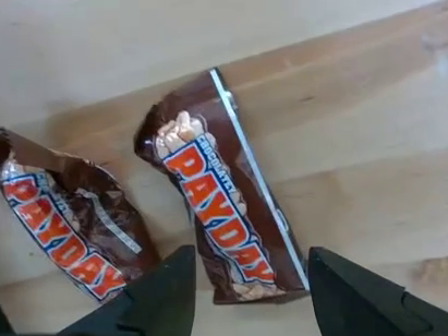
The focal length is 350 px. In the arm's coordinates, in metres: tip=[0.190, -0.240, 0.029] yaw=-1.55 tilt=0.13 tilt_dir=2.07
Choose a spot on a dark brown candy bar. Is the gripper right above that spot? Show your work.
Dark brown candy bar: at (190, 136)
Where the gripper would land: (255, 239)
Offset right in the image ≈ -0.022 m
Offset up in the image ≈ 0.033 m
Image right, in the arm's axes = (cos(yaw), sin(yaw)) = (cos(-1.55), sin(-1.55)) = (0.021, -1.000)
Image up, in the arm's axes = (-sin(yaw), cos(yaw)) = (1.000, 0.021)
Move = offset right * image right + offset up * image up = -0.022 * (0.021, -1.000) + 0.033 * (1.000, 0.021) = (0.033, 0.023) m
Goal = tip + move = (0.190, -0.240) + (0.033, 0.023) = (0.223, -0.217) m
Distance to move = sqrt(0.033^2 + 0.023^2) = 0.040 m
Lined up (within 0.02 m)? 0.040 >= 0.02, so no
